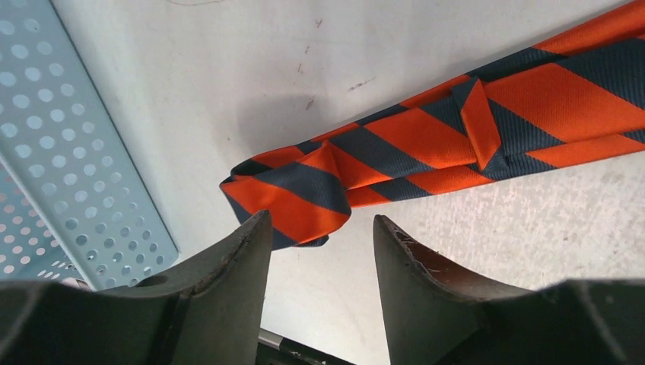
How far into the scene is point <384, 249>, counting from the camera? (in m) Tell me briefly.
Point <384, 249> lies at roughly 0.119 metres from the camera.
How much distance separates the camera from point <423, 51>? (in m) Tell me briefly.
The camera is separated from point <423, 51> by 0.156 metres.
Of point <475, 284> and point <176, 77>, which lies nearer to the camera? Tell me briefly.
Between point <475, 284> and point <176, 77>, the one closer to the camera is point <475, 284>.
